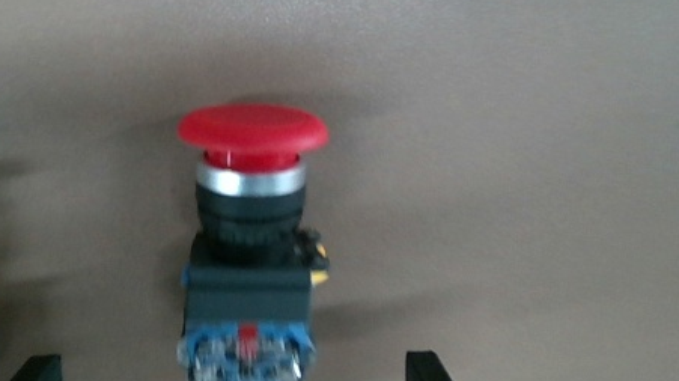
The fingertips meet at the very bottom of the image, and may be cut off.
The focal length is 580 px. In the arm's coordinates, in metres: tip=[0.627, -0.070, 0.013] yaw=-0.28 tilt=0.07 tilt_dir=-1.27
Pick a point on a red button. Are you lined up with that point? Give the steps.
Red button: at (247, 240)
Spot straight below the gripper: (234, 363)
Error right in the image: about 0.004 m
Error up in the image: about 0.038 m
Image right, in the arm's axes = (cos(yaw), sin(yaw)) = (cos(-0.28), sin(-0.28)) = (0.961, -0.276)
Image up, in the arm's axes = (-sin(yaw), cos(yaw)) = (0.276, 0.961)
Move = error right * image right + error up * image up = 0.004 * (0.961, -0.276) + 0.038 * (0.276, 0.961) = (0.014, 0.035) m
Target = tip + move = (0.627, -0.070) + (0.014, 0.035) = (0.641, -0.035) m
Distance to move = sqrt(0.014^2 + 0.035^2) = 0.038 m
Lined up (within 0.02 m)? 0.038 >= 0.02, so no
